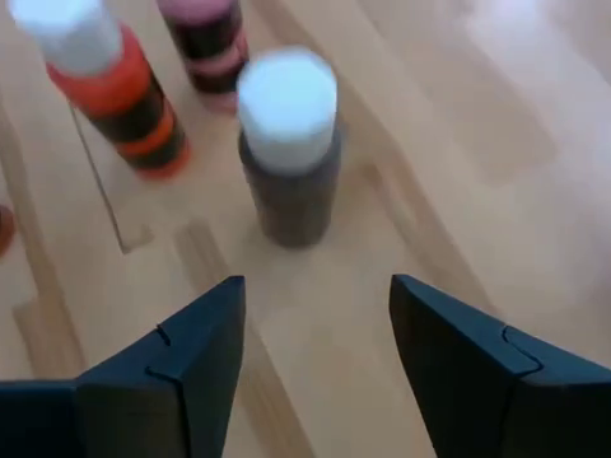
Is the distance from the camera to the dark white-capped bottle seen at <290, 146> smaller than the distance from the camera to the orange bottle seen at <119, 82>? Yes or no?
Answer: Yes.
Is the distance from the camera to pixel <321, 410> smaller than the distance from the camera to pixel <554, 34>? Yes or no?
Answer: Yes.
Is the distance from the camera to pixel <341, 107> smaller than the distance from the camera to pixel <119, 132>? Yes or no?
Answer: No.
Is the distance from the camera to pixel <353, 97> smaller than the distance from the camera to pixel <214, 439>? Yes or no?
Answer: No.
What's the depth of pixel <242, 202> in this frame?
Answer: 20.4 centimetres.
